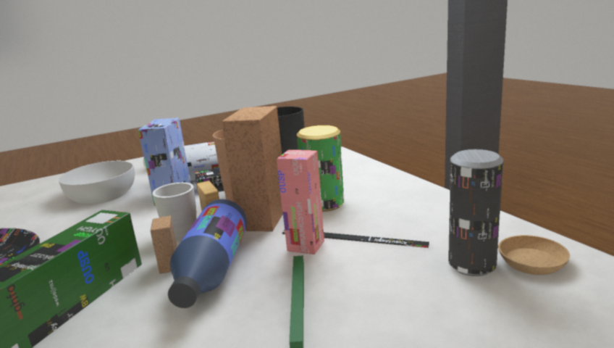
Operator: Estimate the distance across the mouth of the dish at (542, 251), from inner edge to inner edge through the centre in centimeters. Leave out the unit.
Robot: 7
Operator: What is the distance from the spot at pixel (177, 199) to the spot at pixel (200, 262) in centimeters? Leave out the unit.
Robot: 16
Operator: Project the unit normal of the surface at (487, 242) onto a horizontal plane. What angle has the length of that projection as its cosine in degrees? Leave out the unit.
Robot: 0
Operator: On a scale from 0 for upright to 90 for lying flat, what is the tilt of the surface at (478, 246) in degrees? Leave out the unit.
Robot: 0
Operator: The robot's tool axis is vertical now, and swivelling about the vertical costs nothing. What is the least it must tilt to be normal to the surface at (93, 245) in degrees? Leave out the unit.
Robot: 90
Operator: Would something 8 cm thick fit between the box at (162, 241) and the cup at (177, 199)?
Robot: nope
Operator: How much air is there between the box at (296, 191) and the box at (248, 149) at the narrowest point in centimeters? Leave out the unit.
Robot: 4
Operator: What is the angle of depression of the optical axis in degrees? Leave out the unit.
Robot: 20
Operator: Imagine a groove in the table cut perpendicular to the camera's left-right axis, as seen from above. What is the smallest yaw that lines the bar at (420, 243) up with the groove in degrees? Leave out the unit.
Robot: 68
